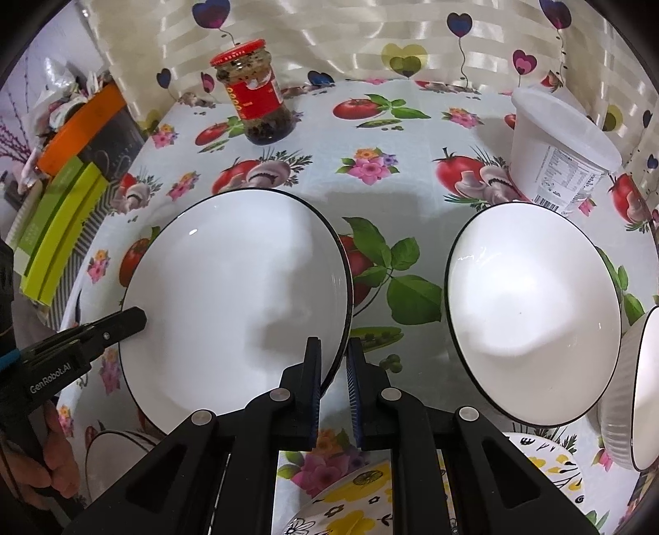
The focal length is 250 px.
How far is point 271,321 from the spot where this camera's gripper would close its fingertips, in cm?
5.2

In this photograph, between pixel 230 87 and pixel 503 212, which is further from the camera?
pixel 230 87

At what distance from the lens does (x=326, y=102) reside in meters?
0.310

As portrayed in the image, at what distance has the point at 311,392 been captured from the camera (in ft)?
0.268

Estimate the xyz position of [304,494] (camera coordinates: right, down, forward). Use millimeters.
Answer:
(-16, 137, 118)

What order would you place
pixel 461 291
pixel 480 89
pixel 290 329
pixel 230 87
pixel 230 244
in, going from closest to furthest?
pixel 461 291, pixel 290 329, pixel 230 244, pixel 230 87, pixel 480 89

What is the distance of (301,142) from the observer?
26.7 centimetres

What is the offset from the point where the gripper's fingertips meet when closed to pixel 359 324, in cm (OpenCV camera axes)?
(1.9, -0.7, 3.4)

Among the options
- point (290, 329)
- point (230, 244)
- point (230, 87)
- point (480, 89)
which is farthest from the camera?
point (480, 89)

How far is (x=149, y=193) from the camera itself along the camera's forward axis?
0.307m

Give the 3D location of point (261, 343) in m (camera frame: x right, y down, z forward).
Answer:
(-0.044, 0.043, 0.159)

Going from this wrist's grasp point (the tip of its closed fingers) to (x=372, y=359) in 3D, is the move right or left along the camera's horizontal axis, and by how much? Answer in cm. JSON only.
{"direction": "right", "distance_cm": 2.6}

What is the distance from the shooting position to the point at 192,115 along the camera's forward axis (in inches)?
14.31

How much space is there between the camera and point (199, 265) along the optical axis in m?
0.180

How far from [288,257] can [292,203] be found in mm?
36

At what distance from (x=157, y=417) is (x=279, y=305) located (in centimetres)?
11.6

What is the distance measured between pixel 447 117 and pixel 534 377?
0.303 metres

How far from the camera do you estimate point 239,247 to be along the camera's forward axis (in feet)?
0.591

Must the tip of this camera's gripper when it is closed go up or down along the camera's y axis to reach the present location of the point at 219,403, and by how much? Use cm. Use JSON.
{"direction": "down", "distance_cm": 4.6}

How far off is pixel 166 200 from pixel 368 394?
13.52 inches

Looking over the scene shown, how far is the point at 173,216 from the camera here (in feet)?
0.850

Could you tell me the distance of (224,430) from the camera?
0.063 m

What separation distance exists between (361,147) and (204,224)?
0.175m

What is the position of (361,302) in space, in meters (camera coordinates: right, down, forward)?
(0.022, 0.016, 0.169)

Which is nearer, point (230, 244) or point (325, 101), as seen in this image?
point (230, 244)

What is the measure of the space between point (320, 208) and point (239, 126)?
26.2cm

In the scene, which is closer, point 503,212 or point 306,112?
point 503,212
